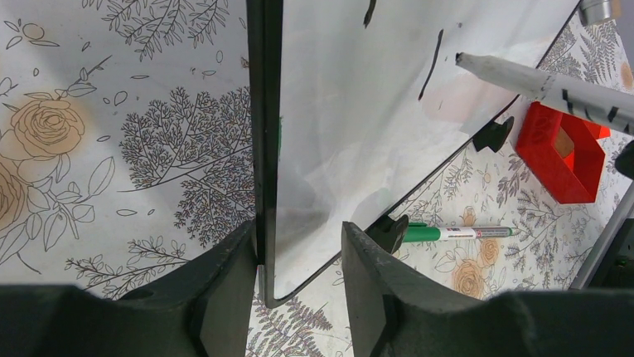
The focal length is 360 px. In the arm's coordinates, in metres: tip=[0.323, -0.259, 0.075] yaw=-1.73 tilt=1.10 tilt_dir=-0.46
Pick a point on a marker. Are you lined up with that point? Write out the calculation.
Marker: at (606, 106)
Where the gripper would land if lowered vertically: (299, 229)
Offset right in the picture ≈ 0.049 m
Offset up in the picture ≈ 0.033 m
Picture right, in the arm's axes = (cos(yaw), sin(yaw)) = (cos(-1.73), sin(-1.73)) = (-0.159, -0.987)
Picture up, in the arm's axes = (-sin(yaw), cos(yaw)) = (0.987, -0.159)
Move = offset right · picture right + offset up · picture up = 0.049 · (-0.159, -0.987) + 0.033 · (0.987, -0.159) = (0.025, -0.054) m
Goal = tip + move = (0.323, -0.259) + (0.025, -0.054) = (0.348, -0.313) m
Length of the move = √(0.025² + (-0.054)²) = 0.060 m
Lined up (within 0.02 m)? 0.060 ≥ 0.02, so no
